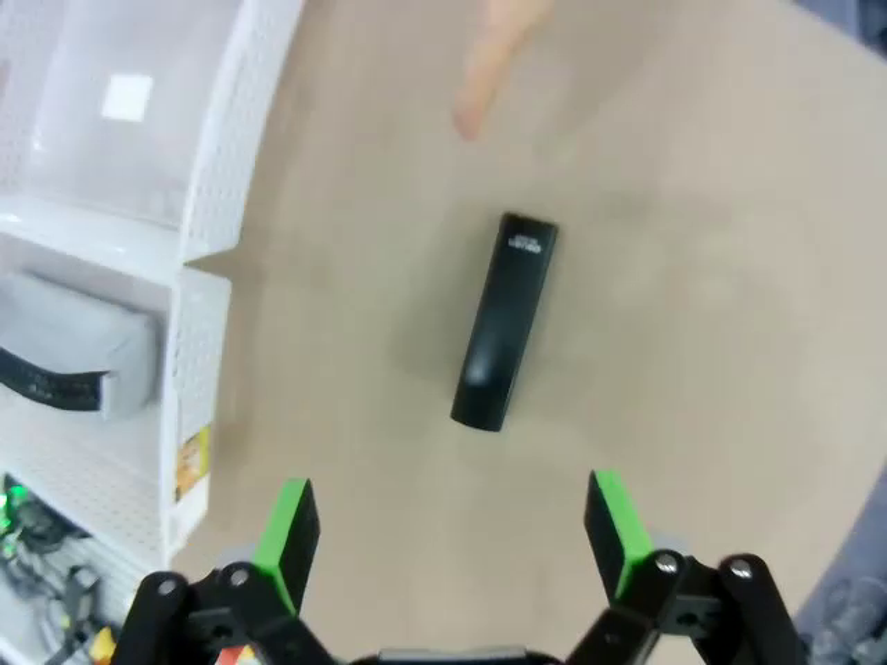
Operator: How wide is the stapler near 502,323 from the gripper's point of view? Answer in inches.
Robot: 1.1
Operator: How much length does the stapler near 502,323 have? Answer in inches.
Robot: 4.3
